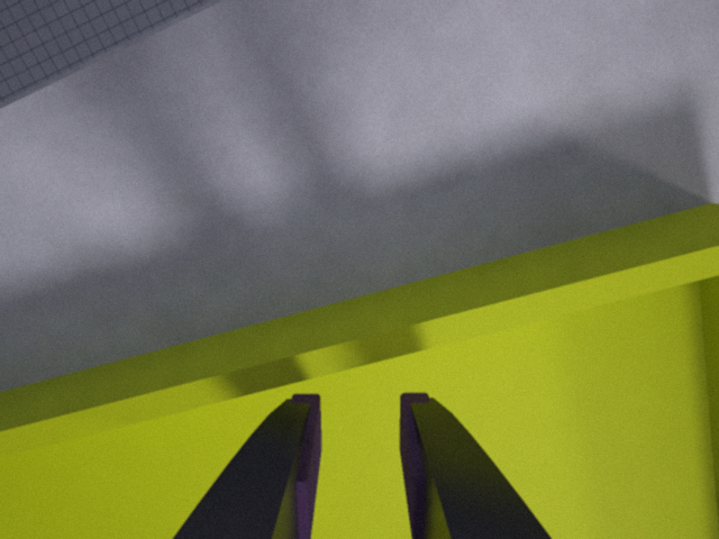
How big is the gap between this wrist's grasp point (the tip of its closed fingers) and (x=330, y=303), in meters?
0.04

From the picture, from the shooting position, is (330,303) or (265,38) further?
(330,303)

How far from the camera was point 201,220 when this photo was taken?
146 millimetres

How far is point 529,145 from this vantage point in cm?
14.0

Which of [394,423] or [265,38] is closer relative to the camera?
[265,38]

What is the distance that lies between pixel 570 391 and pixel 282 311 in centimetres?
10.3

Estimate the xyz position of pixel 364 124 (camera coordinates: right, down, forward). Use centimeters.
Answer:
(0.2, -4.4, 13.8)

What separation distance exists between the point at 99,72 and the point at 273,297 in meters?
0.08

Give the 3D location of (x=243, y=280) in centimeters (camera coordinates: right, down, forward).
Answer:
(-3.8, 0.4, 15.2)

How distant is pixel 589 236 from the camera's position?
0.15m

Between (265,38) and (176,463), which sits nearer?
(265,38)

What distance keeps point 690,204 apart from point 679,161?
15 mm

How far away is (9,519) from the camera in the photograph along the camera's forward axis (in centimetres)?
17.4

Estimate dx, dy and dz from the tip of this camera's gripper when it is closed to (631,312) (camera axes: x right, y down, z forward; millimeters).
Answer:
(90, -29, 23)

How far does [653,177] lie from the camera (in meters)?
0.14

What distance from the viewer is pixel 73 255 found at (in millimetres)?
149

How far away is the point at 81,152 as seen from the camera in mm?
140

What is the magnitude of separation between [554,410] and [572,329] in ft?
0.10

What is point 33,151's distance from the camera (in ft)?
0.46

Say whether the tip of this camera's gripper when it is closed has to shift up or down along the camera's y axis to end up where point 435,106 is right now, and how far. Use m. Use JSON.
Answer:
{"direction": "up", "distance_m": 0.091}

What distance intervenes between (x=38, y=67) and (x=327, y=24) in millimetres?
1171

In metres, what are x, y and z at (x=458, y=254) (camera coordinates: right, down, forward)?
(0.032, -0.005, 0.149)

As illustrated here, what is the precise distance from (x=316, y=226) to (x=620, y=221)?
9.7 centimetres

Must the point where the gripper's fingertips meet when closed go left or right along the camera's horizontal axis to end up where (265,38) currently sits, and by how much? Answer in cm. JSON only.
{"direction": "left", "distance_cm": 2.7}

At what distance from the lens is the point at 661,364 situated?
0.16m
